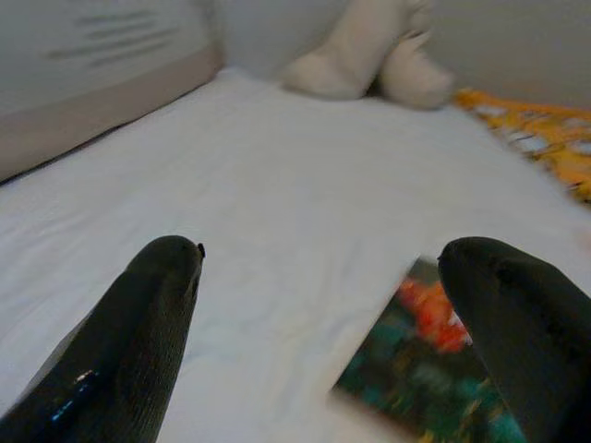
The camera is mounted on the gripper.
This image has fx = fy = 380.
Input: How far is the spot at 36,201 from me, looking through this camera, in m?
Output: 0.439 m or so.
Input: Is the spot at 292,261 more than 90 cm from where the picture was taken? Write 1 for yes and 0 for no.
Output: 0
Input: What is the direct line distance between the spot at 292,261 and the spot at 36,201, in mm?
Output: Around 313 mm.
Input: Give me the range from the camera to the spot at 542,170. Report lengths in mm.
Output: Depth: 743 mm.
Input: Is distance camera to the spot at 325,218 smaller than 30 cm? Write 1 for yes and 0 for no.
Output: 0
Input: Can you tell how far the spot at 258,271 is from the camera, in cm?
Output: The depth is 38.2 cm.
